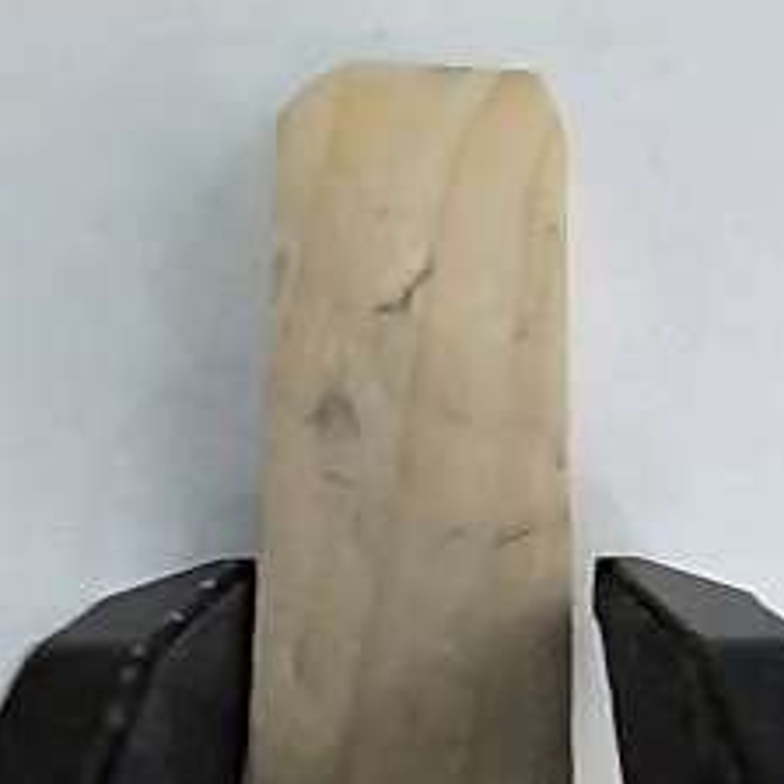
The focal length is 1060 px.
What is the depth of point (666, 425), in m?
0.110
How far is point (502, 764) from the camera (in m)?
0.087
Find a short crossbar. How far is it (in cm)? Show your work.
Position in the image: (418, 278)
Edge pixels: (250, 714), (568, 711)
Span in pixels = √((568 − 250)² + (714 − 711)²) = 318 px
True span ≈ 2.6 cm
Distance = focal length × true span ÷ span in pixels = 1060 × 2.6 ÷ 318 = 8.7 cm
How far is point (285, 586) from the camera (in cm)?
8.8
